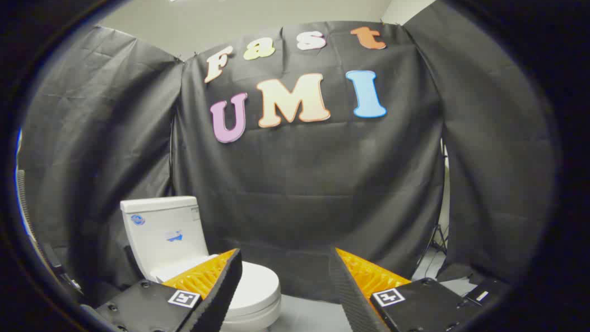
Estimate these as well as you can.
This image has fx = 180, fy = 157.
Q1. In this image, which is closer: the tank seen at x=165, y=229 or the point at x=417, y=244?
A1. tank seen at x=165, y=229

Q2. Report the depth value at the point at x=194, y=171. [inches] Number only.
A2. 39.4

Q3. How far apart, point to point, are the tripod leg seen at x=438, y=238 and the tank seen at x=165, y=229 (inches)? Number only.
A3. 52.3

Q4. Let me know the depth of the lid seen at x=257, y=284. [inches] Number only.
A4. 15.0

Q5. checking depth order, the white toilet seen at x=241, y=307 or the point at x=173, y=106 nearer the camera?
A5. white toilet seen at x=241, y=307

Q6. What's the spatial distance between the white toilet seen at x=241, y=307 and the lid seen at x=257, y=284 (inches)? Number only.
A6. 4.1

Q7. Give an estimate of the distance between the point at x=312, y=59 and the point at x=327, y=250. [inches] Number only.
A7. 43.2

